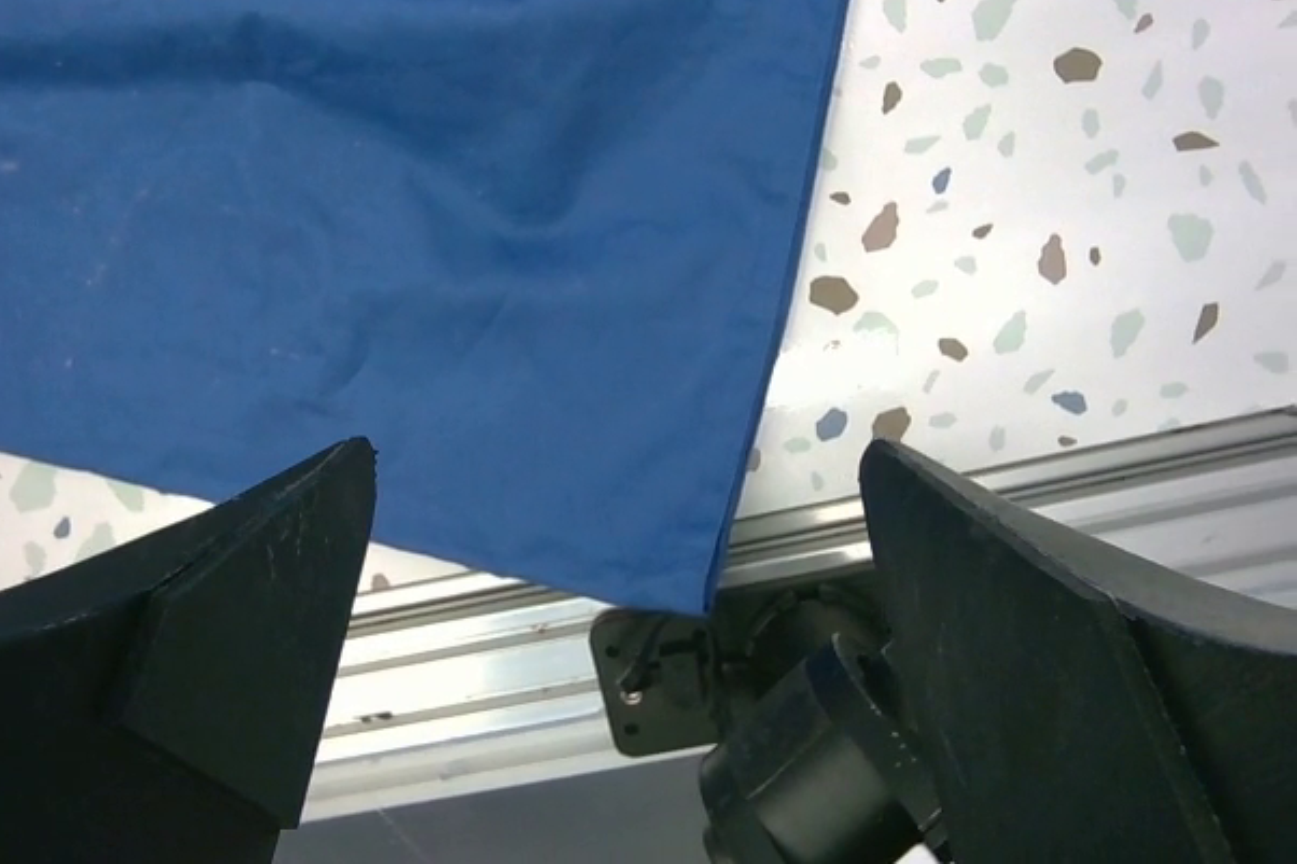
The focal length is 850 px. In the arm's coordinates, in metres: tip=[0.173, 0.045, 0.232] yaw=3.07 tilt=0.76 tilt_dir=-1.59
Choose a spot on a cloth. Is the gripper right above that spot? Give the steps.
Cloth: at (408, 141)
Where the gripper would land: (648, 343)
Gap right in the picture ~ -0.101 m
Gap up in the picture ~ 0.086 m
Picture right, in the arm's axes = (cos(yaw), sin(yaw)) = (cos(3.07), sin(3.07)) = (-0.997, 0.072)
Picture up, in the arm's axes = (-sin(yaw), cos(yaw)) = (-0.072, -0.997)
Move = gap right * picture right + gap up * picture up = -0.101 * (-0.997, 0.072) + 0.086 * (-0.072, -0.997) = (0.095, -0.093) m
Target = tip + move = (0.173, 0.045) + (0.095, -0.093) = (0.268, -0.048) m
Distance to move = sqrt(0.095**2 + (-0.093)**2) = 0.133 m
Lined up (within 0.02 m)? 0.133 >= 0.02, so no
